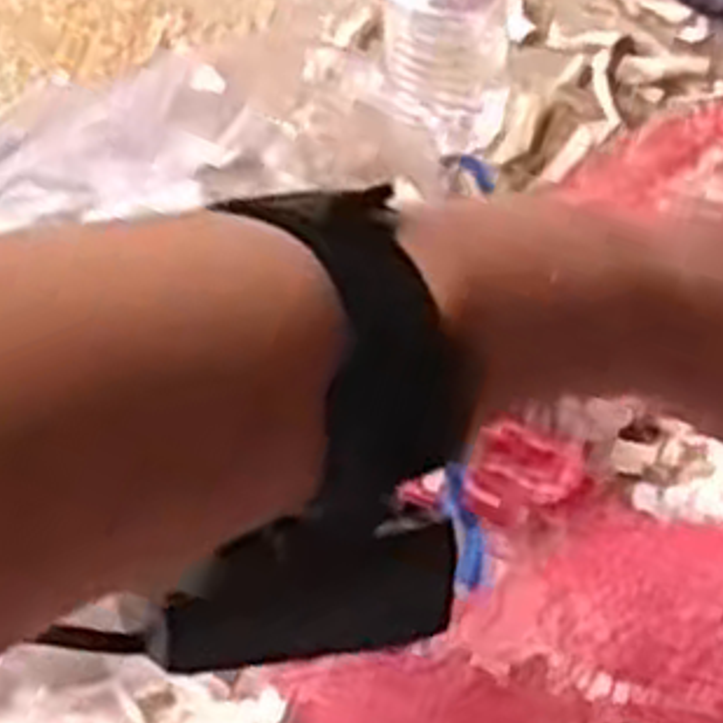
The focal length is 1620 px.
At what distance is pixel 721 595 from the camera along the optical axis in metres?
0.652

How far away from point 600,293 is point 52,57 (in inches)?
24.12

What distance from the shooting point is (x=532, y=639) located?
0.678 m

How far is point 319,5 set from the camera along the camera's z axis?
2.933 ft

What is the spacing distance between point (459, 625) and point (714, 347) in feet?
1.107

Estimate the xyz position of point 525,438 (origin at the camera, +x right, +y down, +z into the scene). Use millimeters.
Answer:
(69, 32, 675)

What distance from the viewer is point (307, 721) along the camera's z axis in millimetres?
670

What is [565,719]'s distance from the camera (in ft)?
2.224

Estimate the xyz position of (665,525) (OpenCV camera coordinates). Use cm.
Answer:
(12.6, 6.8, 66.7)

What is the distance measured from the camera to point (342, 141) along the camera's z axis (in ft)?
2.567

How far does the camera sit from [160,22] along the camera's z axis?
90.0 cm

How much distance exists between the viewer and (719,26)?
855 millimetres

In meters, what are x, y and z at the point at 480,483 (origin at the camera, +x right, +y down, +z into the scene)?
(0.049, 0.050, 0.664)

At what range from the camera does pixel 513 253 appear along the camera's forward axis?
1.103 ft
